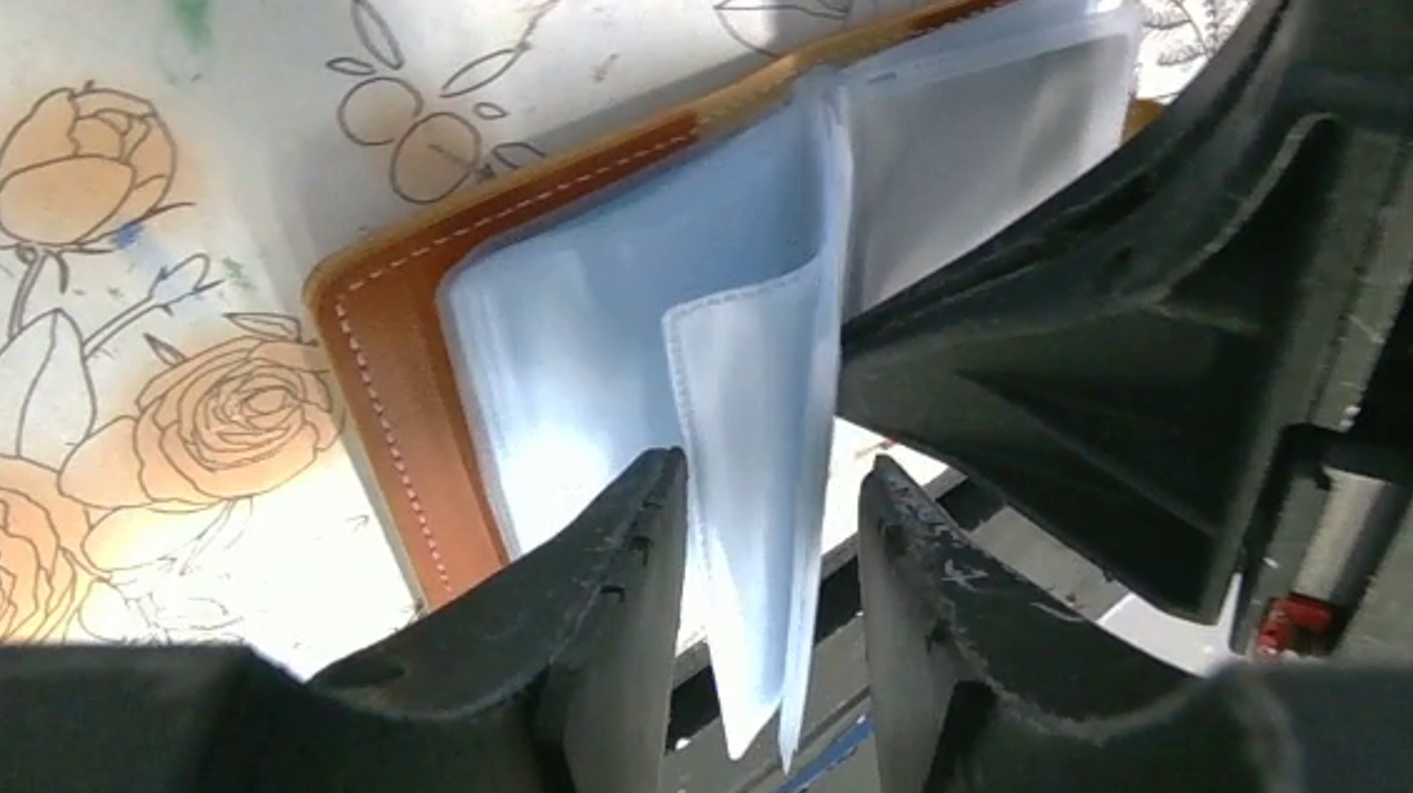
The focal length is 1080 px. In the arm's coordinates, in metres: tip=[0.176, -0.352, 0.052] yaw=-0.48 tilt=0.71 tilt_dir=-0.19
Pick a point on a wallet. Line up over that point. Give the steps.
Wallet: pixel (603, 306)
Spot straight below the gripper: (706, 416)
Error right in the image: about -0.007 m
Error up in the image: about 0.015 m
Image right, in the arm's axes = (cos(yaw), sin(yaw)) = (cos(-0.48), sin(-0.48)) = (0.887, -0.462)
Image up, in the arm's axes = (-sin(yaw), cos(yaw)) = (0.462, 0.887)
Move = error right * image right + error up * image up = -0.007 * (0.887, -0.462) + 0.015 * (0.462, 0.887) = (0.001, 0.017) m
Target = tip + move = (0.176, -0.352) + (0.001, 0.017) = (0.177, -0.335) m
Length of the move = sqrt(0.001^2 + 0.017^2) = 0.017 m
Lined up to begin with (within 0.02 m)? 0.017 < 0.02, so yes
